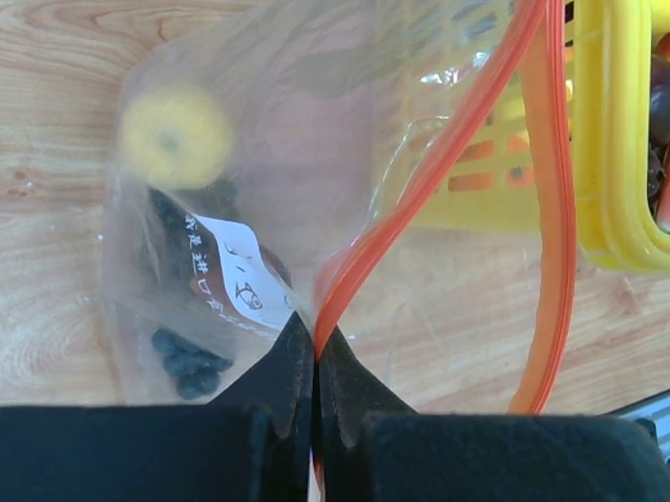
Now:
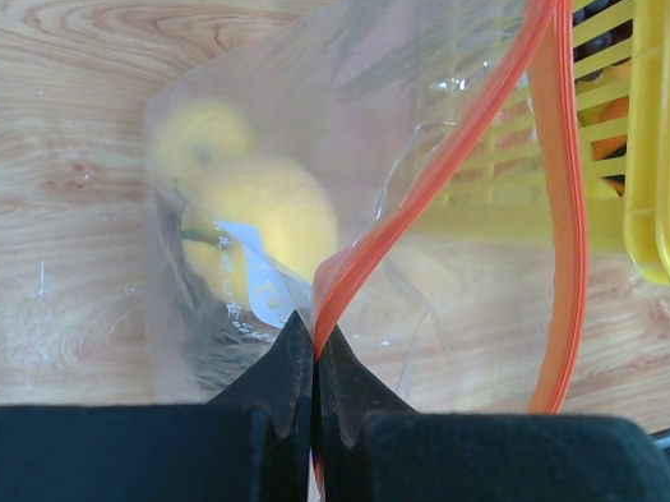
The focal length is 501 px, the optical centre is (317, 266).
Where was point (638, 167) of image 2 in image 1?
[583, 152]
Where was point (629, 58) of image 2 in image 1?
[571, 41]
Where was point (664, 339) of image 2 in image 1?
[628, 315]
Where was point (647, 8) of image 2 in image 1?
out of view
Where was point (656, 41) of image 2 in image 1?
[596, 23]
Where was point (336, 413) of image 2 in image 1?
on the gripper
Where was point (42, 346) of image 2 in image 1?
out of view
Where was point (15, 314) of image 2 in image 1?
out of view
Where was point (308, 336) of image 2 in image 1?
on the gripper
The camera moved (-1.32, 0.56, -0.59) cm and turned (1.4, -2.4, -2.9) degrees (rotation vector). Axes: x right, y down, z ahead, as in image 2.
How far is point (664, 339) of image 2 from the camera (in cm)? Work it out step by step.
Same point in image 1: (628, 315)
Lens distortion: small
With the camera's turn undone = (628, 315) rotated by (-1.4, 2.4, 2.9) degrees = (656, 346)
Shift in x = 656 - 664 = -8 px, too small to triangulate
Estimated depth ≈ 51.1 cm
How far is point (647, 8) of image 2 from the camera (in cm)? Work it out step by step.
Same point in image 1: out of view, so can't triangulate
Estimated depth ≈ 17.6 cm
